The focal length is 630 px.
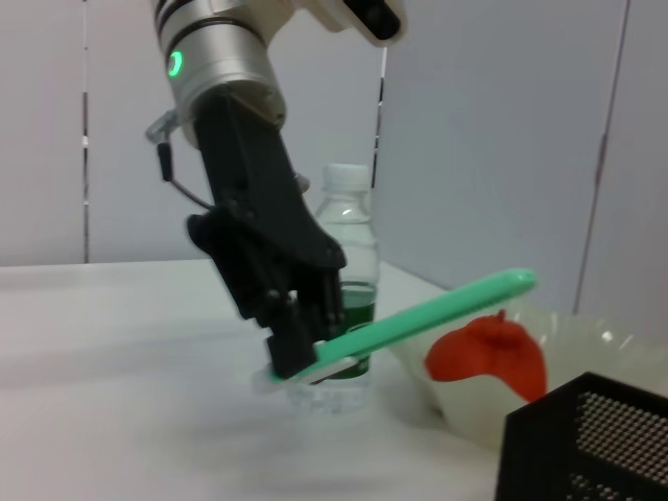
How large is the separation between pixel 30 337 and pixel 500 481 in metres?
0.456

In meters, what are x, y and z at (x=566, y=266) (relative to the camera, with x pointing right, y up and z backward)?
(0.228, -0.015, -0.645)

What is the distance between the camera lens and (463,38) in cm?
77.1

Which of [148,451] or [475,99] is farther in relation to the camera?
[475,99]

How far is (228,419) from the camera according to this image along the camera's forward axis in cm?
43.8

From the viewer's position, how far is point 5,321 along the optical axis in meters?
0.584

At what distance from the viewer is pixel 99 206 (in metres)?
0.825

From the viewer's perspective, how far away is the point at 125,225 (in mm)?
844

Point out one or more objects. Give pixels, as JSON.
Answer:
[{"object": "bottle", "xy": [344, 271]}]

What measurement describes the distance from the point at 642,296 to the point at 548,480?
1.310ft

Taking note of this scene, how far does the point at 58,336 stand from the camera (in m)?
0.561

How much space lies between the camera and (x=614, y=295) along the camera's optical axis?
59.7cm

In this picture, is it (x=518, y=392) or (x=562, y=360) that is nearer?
(x=518, y=392)

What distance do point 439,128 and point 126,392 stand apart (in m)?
0.524

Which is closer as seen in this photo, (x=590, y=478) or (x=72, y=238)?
(x=590, y=478)

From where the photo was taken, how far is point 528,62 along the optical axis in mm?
680

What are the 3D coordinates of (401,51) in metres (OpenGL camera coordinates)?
(0.084, 0.281, -0.890)

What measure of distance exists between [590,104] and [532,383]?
307 millimetres
